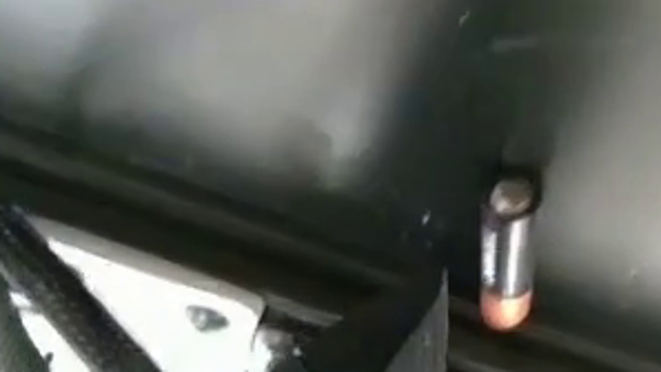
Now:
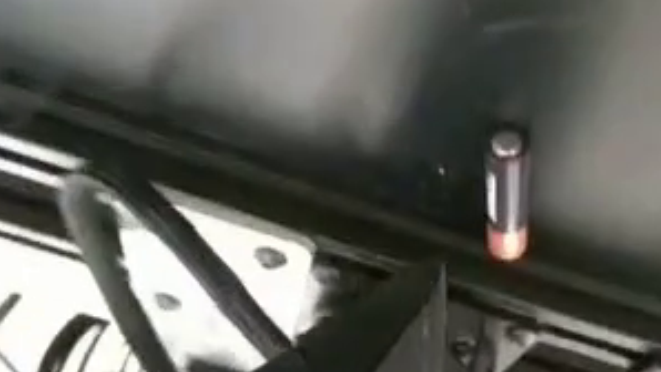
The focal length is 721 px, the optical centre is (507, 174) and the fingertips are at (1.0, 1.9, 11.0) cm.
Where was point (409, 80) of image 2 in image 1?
[388, 105]
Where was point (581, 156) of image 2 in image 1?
[599, 208]
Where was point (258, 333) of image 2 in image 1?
out of view
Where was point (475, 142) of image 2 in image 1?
[471, 187]
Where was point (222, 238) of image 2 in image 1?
[145, 293]
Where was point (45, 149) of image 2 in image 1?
out of view
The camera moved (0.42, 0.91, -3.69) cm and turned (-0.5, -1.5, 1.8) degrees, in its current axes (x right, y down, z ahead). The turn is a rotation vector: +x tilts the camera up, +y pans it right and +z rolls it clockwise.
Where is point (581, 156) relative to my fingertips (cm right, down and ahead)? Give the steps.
In image 1: (599, 208)
Lens distortion: small
Corrected for the turn = (599, 208) rotated by (0.5, 1.5, -1.8) degrees = (619, 199)
Disparity in y = 199 - 156 = 43 px
Pixels from centre = 199 - 174 = 25 px
Depth = (focal length * move down - pixels from centre * move ahead) / disparity = (721 * 0.91 - 25 * (-3.69)) / 43 = (656.11 - (-92.25)) / 43 = 748.36 / 43 = 17.4 cm
Right of the camera = (x - centre x) * depth / focal length = (581 - 507) * 17.4 / 721 = 1.8 cm
Down from the camera = (y - centre y) * depth / focal length = (156 - 174) * 17.4 / 721 = -0.4 cm
From the fingertips = (right, down, depth) - fingertips = (1.8, -0.4, 17.4) - (1.0, 1.9, 11.0) = (0.8, -2.3, 6.4) cm
Between the fingers? no
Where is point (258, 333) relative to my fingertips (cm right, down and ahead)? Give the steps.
In image 1: out of view, so can't triangulate
Depth: about 15.5 cm
Right of the camera = (x - centre x) * depth / focal length = (258 - 507) * 15.5 / 721 = -5.4 cm
Down from the camera = (y - centre y) * depth / focal length = (333 - 174) * 15.5 / 721 = 3.4 cm
From the fingertips = (right, down, depth) - fingertips = (-5.4, 3.4, 15.5) - (1.0, 1.9, 11.0) = (-6.4, 1.5, 4.5) cm
Between the fingers? no
